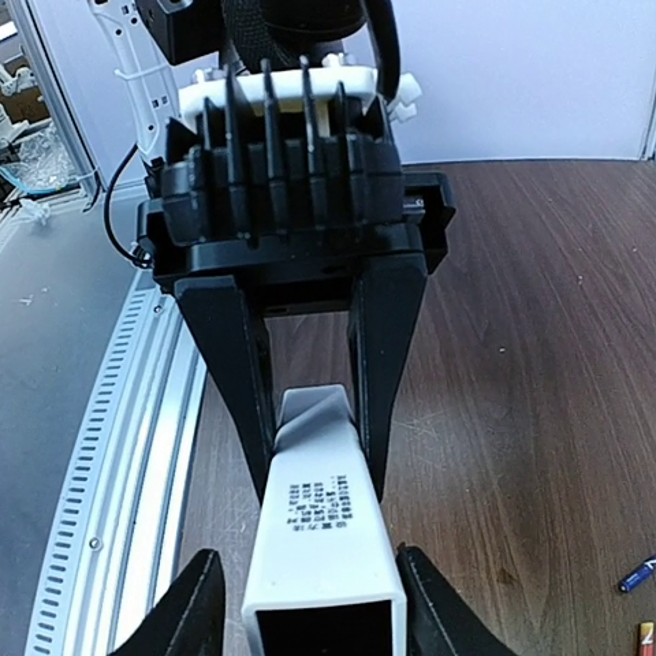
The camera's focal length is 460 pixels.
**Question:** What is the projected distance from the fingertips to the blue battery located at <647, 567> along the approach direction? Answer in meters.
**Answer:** Roughly 0.090 meters.

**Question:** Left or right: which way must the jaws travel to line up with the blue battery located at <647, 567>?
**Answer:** Pretty sure it's right.

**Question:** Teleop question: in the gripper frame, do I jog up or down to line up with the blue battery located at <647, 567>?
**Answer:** In the gripper's own frame, the vertical direction toward the blue battery located at <647, 567> is down.

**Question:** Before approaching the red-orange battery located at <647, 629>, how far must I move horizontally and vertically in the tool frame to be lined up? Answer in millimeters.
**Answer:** Go 245 millimeters to the right and 198 millimeters down.

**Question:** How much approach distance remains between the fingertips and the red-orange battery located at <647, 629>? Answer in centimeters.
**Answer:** Approx. 4.9 centimeters.

